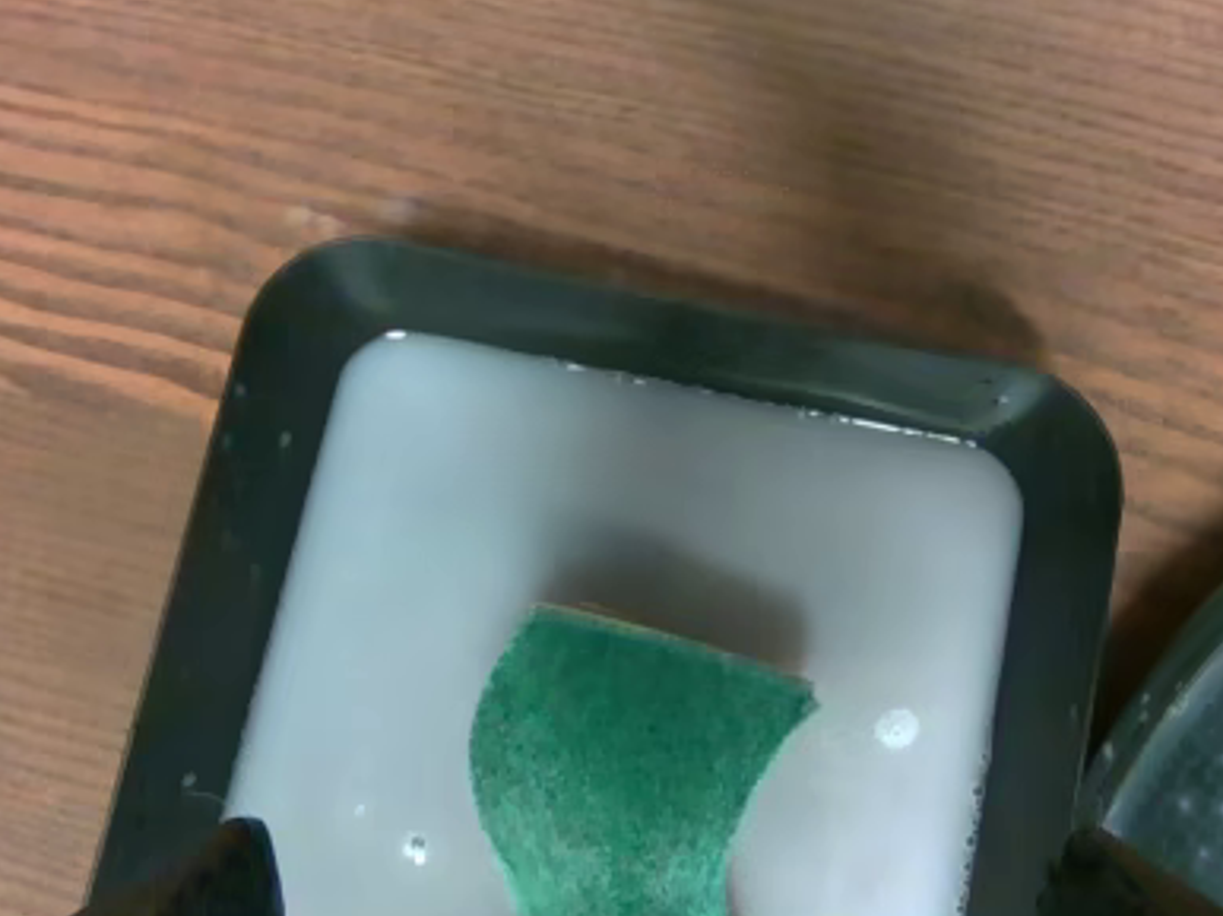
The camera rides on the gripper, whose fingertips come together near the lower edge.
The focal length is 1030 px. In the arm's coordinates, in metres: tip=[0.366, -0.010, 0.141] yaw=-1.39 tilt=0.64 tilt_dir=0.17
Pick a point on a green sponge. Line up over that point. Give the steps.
Green sponge: at (628, 832)
Going straight down, the gripper lands at: (654, 785)
Error right in the picture: about -0.006 m
Error up in the picture: about -0.009 m
Picture right, in the arm's axes = (cos(yaw), sin(yaw)) = (cos(-1.39), sin(-1.39)) = (0.180, -0.984)
Picture up, in the arm's axes = (-sin(yaw), cos(yaw)) = (0.984, 0.180)
Move = error right * picture right + error up * picture up = -0.006 * (0.180, -0.984) + (-0.009) * (0.984, 0.180) = (-0.010, 0.004) m
New position = tip + move = (0.366, -0.010) + (-0.010, 0.004) = (0.356, -0.006) m
Distance to move = sqrt((-0.010)^2 + 0.004^2) = 0.011 m
Lined up before the move (within 0.02 m)? 0.011 < 0.02, so yes
